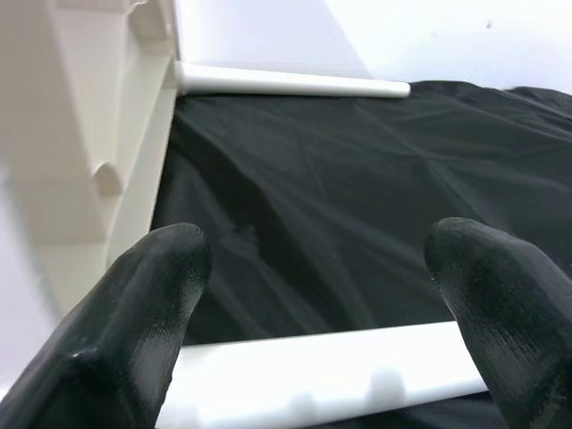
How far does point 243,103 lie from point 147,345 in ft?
1.718

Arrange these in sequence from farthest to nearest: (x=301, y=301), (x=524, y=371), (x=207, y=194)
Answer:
(x=207, y=194)
(x=301, y=301)
(x=524, y=371)

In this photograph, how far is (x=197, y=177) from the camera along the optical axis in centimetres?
38.2

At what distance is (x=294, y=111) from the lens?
0.551m

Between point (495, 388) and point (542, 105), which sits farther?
point (542, 105)

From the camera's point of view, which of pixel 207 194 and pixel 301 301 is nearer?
pixel 301 301

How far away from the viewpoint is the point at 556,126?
0.586m

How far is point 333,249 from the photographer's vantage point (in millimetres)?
303

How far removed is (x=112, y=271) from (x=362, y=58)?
2.013 feet

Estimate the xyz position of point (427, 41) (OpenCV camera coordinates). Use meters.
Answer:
(0.234, -0.294, 0.617)

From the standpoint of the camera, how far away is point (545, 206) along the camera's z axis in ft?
1.276

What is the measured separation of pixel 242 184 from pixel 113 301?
0.315 metres

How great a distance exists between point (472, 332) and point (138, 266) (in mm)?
72

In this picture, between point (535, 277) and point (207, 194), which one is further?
point (207, 194)

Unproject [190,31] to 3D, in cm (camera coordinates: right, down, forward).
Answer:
(-14.4, -26.7, 52.9)

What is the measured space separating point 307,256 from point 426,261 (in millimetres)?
196

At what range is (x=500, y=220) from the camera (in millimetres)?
359

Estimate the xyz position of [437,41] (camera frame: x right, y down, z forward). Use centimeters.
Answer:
(25.3, -29.7, 62.1)

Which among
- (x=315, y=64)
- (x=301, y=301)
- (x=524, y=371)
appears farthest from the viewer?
(x=315, y=64)

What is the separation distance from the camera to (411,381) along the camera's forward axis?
178 millimetres

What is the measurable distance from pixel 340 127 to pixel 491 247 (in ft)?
1.528

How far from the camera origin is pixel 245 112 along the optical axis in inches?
20.73

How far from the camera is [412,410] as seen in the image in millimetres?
184
